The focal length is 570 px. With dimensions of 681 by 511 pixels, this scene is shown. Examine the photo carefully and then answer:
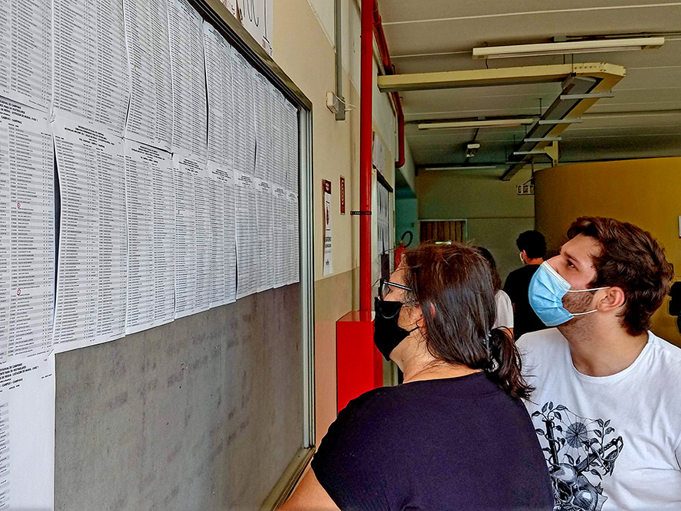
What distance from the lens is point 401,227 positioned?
35.6 ft

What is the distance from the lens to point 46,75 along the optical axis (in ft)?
2.17

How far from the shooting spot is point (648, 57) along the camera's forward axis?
4.97 meters

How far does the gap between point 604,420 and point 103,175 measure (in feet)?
4.37

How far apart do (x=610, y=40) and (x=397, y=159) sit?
2.70 metres

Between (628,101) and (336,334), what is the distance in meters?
5.54

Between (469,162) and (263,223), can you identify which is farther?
(469,162)

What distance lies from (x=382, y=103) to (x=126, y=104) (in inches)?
162

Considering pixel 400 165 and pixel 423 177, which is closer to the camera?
pixel 400 165

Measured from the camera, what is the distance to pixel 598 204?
7.12 m

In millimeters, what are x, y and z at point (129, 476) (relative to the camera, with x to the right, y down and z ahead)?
(-319, 335, 858)

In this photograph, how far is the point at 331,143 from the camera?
2.61m

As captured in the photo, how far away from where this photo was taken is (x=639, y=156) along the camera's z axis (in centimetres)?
1051

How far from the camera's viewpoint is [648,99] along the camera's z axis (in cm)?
650

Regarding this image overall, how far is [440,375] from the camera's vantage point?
1.11 m

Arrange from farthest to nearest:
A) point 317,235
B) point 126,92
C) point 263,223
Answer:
1. point 317,235
2. point 263,223
3. point 126,92

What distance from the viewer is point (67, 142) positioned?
27.5 inches

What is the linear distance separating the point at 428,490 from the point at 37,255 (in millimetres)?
688

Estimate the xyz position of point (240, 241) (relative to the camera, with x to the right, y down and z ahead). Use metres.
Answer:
(-0.24, -0.03, 1.35)

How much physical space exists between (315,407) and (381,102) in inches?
125

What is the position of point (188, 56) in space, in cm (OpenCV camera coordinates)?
(-29, -38, 107)

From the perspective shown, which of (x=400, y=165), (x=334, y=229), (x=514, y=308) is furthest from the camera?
(x=400, y=165)

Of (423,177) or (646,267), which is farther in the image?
(423,177)
